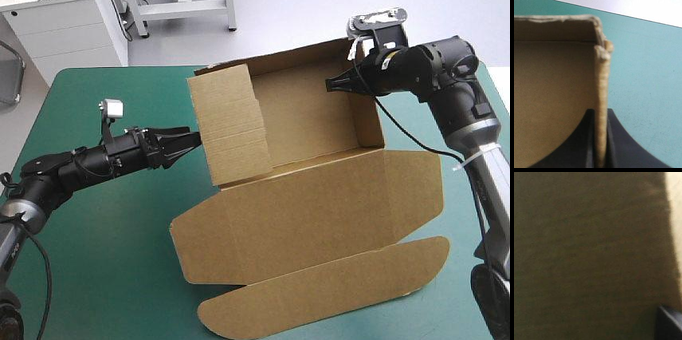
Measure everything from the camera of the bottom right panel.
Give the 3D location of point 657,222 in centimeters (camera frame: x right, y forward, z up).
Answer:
(2.3, 11.0, 1.3)

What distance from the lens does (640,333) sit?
0.411 ft

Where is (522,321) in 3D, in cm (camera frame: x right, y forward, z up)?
(-3.7, 13.4, -3.2)

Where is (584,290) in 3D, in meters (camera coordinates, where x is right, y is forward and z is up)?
(-0.006, 0.123, -0.016)

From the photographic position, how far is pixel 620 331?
0.416ft

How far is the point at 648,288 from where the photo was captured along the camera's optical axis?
0.119 metres

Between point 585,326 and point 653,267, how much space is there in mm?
43

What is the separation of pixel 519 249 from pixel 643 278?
0.184 ft

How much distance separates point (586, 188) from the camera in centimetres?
10.9

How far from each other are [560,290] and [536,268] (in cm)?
1.5

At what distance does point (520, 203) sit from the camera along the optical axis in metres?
0.115

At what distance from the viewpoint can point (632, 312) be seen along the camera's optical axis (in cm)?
12.3

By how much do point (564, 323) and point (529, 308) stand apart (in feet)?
0.059

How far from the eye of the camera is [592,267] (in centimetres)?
11.9

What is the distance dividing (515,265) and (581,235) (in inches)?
1.37

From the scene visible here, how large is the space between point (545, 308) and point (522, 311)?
12 millimetres

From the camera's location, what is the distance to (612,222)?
11.2cm

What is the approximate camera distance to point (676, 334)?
0.324ft
